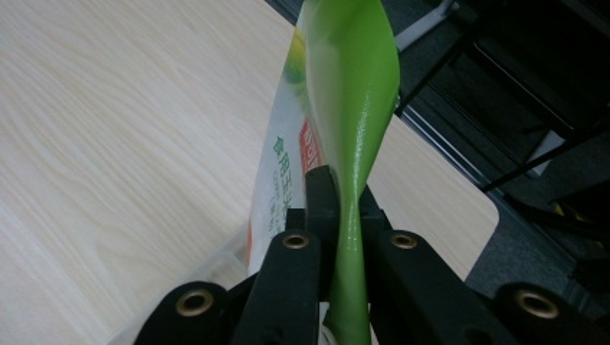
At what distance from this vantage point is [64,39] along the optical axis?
37.1cm

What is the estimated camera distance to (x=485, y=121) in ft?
4.291

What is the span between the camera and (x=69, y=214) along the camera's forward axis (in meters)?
0.302

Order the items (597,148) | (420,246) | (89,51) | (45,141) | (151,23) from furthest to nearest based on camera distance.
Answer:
(597,148), (151,23), (89,51), (45,141), (420,246)

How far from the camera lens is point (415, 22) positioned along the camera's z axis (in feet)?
4.852

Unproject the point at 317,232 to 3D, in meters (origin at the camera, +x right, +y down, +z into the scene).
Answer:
(0.003, 0.015, 0.080)

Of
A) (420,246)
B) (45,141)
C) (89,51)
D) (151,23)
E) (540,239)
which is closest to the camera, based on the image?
(420,246)

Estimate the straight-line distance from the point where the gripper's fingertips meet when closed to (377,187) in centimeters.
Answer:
28.0

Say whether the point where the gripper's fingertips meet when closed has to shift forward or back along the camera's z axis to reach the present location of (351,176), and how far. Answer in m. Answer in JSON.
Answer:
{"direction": "back", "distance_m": 0.030}

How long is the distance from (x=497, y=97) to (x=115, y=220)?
1534 mm

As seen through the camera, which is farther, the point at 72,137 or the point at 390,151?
the point at 390,151

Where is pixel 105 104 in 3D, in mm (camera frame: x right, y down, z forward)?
(-225, -77, 352)

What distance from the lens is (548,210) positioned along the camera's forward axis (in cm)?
123.8

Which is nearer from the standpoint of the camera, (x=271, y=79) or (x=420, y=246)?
(x=420, y=246)

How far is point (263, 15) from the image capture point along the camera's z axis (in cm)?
44.8

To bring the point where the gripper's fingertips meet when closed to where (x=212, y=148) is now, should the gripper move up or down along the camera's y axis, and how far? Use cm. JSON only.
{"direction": "up", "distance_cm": 3.3}

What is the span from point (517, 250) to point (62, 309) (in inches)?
52.68

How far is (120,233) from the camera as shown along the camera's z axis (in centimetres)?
30.5

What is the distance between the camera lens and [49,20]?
1.234 feet

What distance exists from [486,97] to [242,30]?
1291 millimetres

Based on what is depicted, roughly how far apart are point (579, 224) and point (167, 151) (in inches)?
54.21

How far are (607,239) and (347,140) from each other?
1.423 metres

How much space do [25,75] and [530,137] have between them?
1.603 metres

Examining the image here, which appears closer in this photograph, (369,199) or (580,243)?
(369,199)

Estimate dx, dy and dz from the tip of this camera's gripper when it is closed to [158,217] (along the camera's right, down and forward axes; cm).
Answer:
(-15.7, 4.0, 20.5)

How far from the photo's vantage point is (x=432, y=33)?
4.786 feet

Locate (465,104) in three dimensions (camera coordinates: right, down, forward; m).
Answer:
(0.683, -0.289, 1.322)
